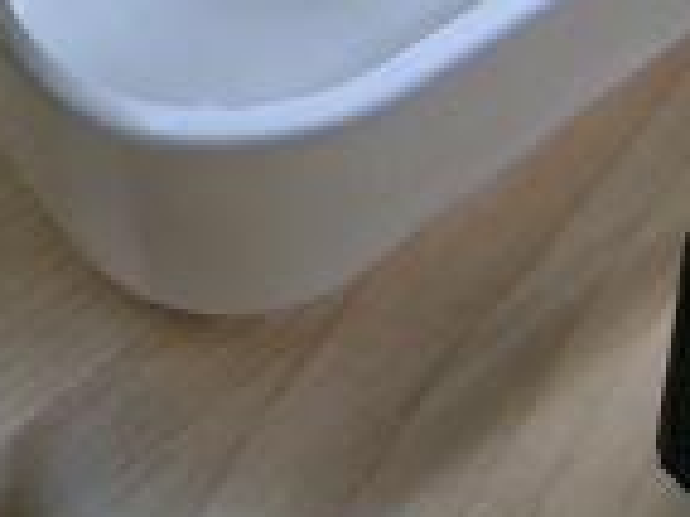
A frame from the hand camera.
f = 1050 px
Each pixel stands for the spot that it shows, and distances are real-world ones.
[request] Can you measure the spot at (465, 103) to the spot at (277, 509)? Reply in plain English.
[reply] The straight-line distance between the spot at (465, 103) and the spot at (277, 509) is 5 centimetres.
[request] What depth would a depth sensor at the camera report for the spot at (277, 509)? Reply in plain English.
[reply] The spot at (277, 509) appears at a camera distance of 12 centimetres.
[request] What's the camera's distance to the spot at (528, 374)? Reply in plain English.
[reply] The camera is separated from the spot at (528, 374) by 13 centimetres.
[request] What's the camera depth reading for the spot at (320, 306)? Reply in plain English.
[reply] Looking through the camera, the spot at (320, 306) is about 13 centimetres away.
